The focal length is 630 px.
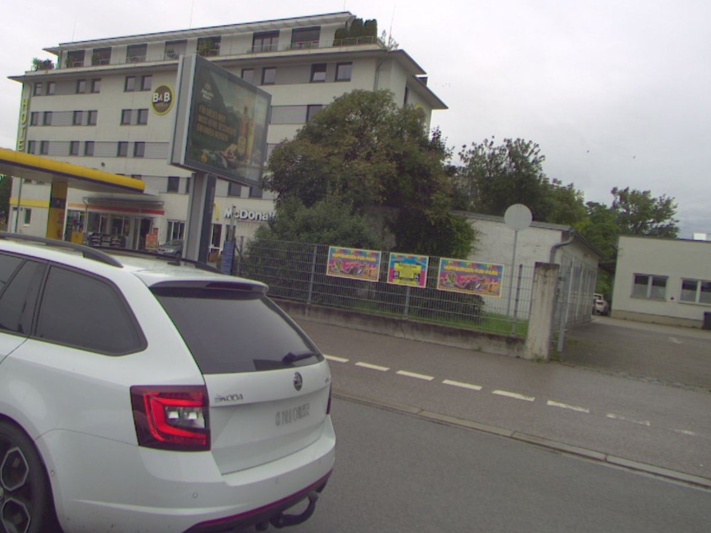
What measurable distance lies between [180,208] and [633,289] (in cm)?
3269

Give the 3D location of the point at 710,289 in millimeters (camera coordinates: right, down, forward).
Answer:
(21352, 1351, 42003)

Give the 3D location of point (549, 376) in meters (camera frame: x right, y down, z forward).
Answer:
(3.12, 1.73, 10.88)

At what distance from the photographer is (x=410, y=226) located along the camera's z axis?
1915 cm

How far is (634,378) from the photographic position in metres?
11.3

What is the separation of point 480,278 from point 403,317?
6.60ft

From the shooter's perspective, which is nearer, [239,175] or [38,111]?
[239,175]

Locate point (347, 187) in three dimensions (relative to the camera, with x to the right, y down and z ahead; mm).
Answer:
(-259, -2089, 17406)

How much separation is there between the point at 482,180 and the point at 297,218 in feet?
81.3

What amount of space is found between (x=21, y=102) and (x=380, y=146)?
176 ft

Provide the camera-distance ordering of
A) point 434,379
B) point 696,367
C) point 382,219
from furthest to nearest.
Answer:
point 382,219 → point 696,367 → point 434,379

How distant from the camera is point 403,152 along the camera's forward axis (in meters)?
16.8

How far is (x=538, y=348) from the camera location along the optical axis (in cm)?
1190

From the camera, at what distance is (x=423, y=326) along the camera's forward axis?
501 inches

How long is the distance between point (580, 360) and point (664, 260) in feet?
111

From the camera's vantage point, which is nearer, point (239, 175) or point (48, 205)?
point (239, 175)

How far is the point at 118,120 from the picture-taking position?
51.9m

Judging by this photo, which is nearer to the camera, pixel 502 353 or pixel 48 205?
pixel 502 353

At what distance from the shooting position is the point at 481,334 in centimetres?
1228

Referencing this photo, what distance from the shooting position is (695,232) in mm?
49415

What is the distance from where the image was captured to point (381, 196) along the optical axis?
19.3m

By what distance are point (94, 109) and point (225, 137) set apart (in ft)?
138

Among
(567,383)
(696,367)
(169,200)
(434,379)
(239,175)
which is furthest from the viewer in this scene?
(169,200)
